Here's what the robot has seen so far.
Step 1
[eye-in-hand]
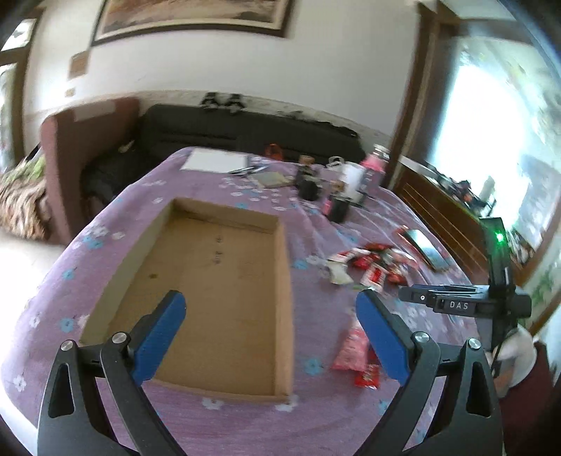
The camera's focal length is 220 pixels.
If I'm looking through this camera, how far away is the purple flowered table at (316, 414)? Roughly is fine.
About 16 centimetres.
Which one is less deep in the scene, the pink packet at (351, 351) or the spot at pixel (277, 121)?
The pink packet at (351, 351).
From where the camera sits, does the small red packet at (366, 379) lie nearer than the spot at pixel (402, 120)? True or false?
True.
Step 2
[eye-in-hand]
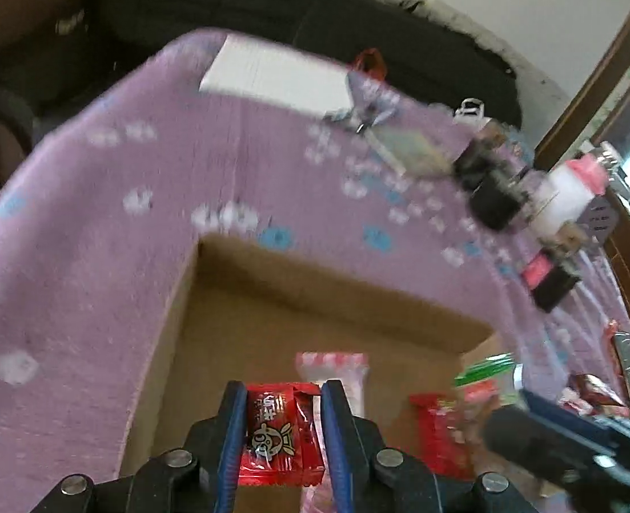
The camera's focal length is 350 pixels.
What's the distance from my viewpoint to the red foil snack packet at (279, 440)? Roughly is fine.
About 10 centimetres.
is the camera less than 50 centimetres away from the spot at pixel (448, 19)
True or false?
False.
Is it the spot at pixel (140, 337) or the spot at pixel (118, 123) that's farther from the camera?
The spot at pixel (118, 123).
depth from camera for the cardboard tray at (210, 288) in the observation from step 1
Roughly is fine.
About 27 centimetres.
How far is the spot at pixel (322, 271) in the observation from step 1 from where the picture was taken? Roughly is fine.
About 35 centimetres.
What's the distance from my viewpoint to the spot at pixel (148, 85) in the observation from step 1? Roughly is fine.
About 134 centimetres.
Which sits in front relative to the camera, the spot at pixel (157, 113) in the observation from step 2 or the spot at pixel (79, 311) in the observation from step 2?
The spot at pixel (79, 311) in the observation from step 2.
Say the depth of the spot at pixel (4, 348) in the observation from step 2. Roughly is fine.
About 12 centimetres.
